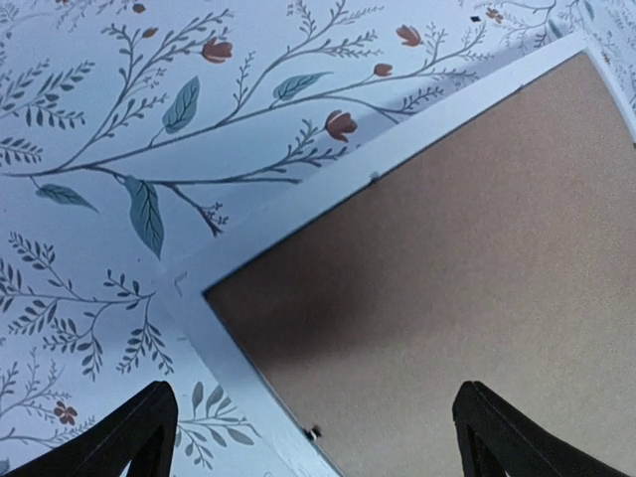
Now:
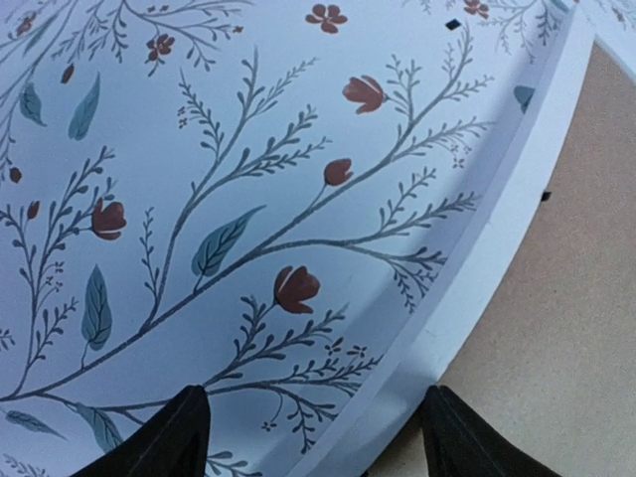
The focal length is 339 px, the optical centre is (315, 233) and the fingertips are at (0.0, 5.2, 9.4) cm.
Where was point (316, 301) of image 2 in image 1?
[352, 136]
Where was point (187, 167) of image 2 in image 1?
[287, 37]
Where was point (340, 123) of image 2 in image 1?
[390, 45]
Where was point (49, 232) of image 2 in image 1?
[160, 48]
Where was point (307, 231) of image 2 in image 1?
[356, 94]
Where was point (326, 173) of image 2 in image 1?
[376, 68]
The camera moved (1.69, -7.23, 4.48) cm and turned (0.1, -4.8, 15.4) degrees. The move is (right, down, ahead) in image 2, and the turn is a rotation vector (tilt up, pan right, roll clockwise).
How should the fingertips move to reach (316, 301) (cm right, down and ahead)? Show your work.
Match in image 1: (352, 136)
Lens distortion: small
With the camera's turn undone = (352, 136) rotated by (-0.1, 4.8, -15.4) degrees = (353, 126)
Shift in y = 126 − 301 = -175 px
Pixels from centre = 126 − 233 = -107 px
Depth = (focal length × move down − pixels from centre × move ahead) ÷ shift = (339 × (-7.23) − (-107) × 4.48) ÷ (-175) = (-2450.97 − (-479.36)) ÷ (-175) = -1971.61 ÷ (-175) = 11.3 cm
Right of the camera = (x − centre x) × depth ÷ focal length = (316 − 315) × 11.3 ÷ 339 = 0.0 cm
Down from the camera = (y − centre y) × depth ÷ focal length = (301 − 233) × 11.3 ÷ 339 = 2.3 cm
Offset = (right, down, depth) − fingertips = (0.0, 2.3, 11.3) − (0.0, 5.2, 9.4) = (0.0, -2.9, 1.9) cm
Is that point where the fingertips would close? no
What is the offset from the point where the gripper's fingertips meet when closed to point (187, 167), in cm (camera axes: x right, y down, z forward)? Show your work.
Match in image 1: (287, 37)
Lens distortion: too large to triangulate
Estimated depth ≈ 11.2 cm
Right of the camera ≈ -4.5 cm
Down from the camera ≈ -2.3 cm
Offset = (right, down, depth) − fingertips = (-4.5, -2.3, 11.2) − (0.0, 5.2, 9.4) = (-4.5, -7.5, 1.8) cm
Is that point where the fingertips would close? no
